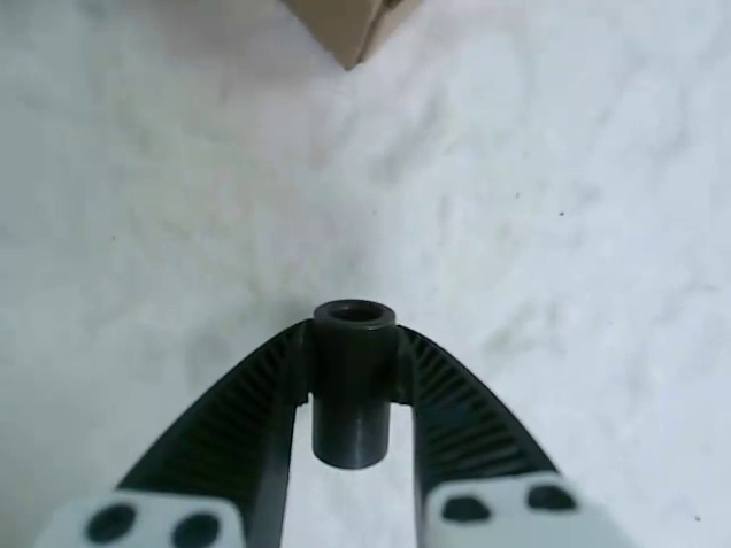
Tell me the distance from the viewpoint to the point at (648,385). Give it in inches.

approx. 6.2 inches

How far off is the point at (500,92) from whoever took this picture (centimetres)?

approx. 14.2 centimetres

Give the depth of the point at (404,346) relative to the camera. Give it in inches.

approx. 4.7 inches

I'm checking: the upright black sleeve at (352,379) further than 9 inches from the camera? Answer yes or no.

no

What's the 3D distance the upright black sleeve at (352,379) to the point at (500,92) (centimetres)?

approx. 8.7 centimetres

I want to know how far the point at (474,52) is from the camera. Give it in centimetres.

approx. 14.0 centimetres

